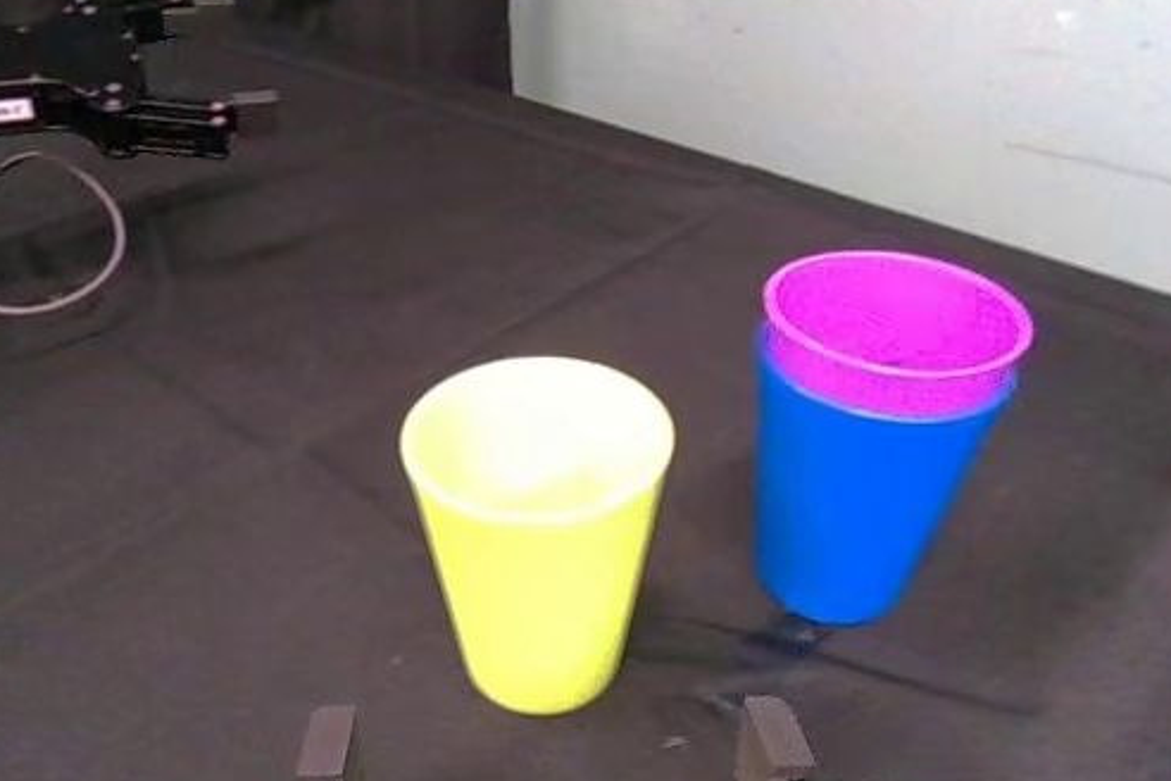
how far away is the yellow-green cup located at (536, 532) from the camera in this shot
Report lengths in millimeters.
It's about 201 mm away.
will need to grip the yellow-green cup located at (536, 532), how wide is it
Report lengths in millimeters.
That'd be about 57 mm.
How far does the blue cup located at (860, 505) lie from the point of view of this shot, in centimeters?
The camera is 24.2 cm from the blue cup located at (860, 505).
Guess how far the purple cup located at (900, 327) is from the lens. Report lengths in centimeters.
About 26.9 cm.
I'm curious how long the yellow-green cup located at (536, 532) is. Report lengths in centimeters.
Roughly 9.5 cm at its longest.
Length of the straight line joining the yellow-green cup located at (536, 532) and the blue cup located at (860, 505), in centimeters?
Close to 9.5 cm.
